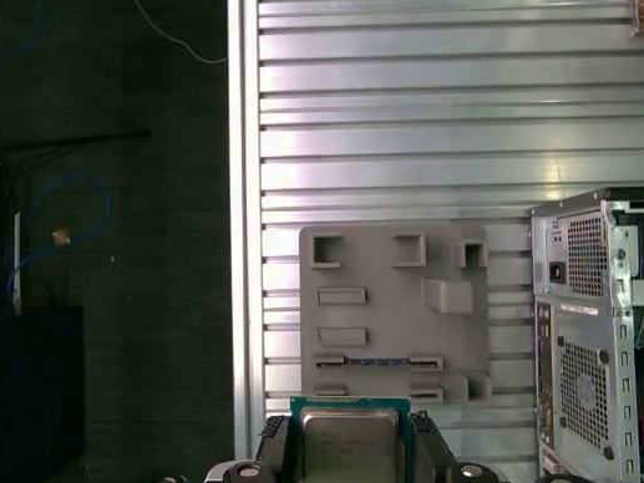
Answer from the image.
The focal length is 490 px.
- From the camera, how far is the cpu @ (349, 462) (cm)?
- Roughly 14.7 cm from the viewpoint.
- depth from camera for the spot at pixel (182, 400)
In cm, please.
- 141.9 cm from the camera.
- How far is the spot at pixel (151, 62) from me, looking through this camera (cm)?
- I'd say 146.8 cm.
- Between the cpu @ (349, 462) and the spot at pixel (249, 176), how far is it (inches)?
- Around 18.9 in, point to point.
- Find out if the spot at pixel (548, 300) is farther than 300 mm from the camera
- yep
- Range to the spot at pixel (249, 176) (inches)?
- Roughly 23.4 in from the viewpoint.
